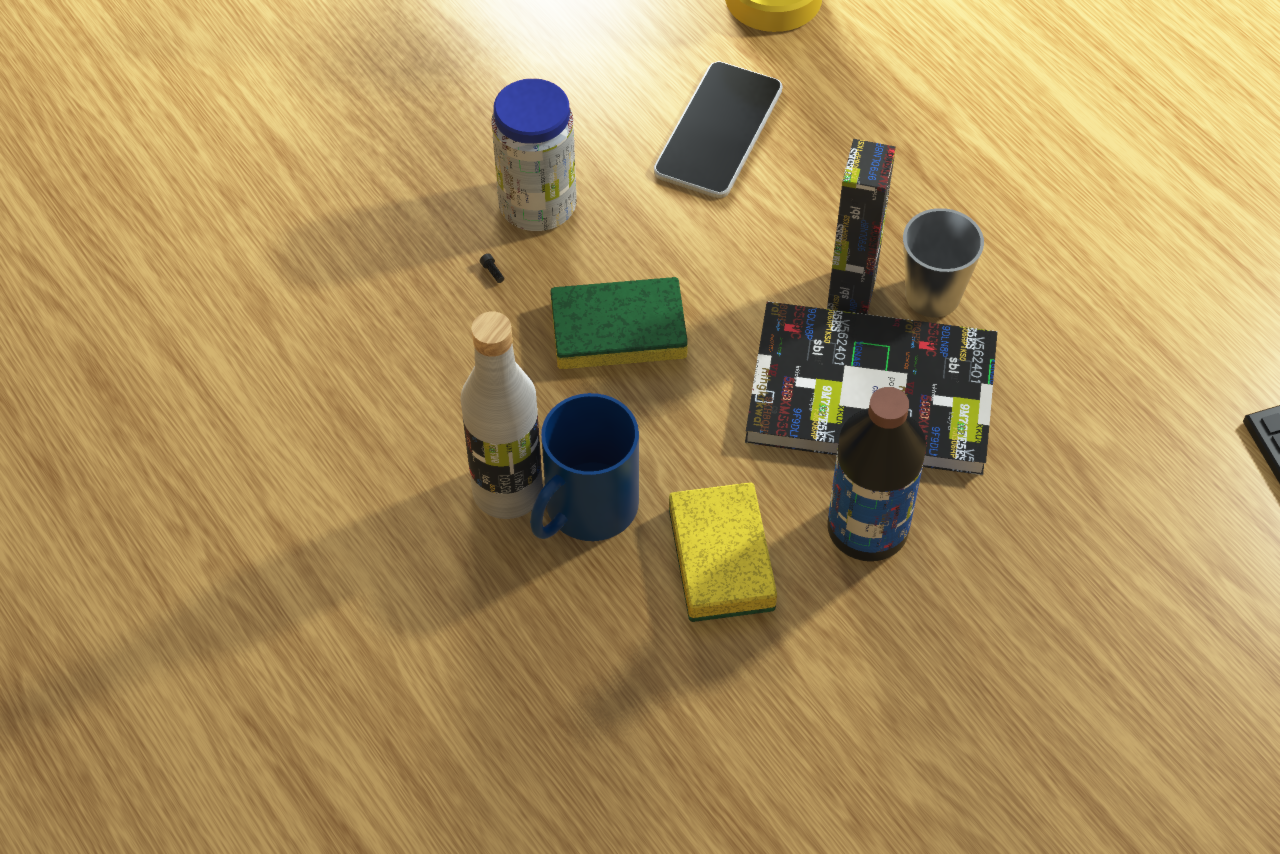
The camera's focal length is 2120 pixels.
Q: Find the distance between the bolt at [490, 265] and the camera. [metres]
A: 1.92
Q: what is distance of the sponge at [618, 323] to the camera
[metres]
A: 1.86
Q: Which is further off, point [1, 744] or point [691, 143]?
A: point [691, 143]
Q: The mug at [588, 447] — depth, in metres?
A: 1.79
Q: quick q: point [644, 346] under 3.9m from the cam? True or false?
A: True.
Q: What distance is point [1166, 843] from the camera at, in metres?
A: 1.62
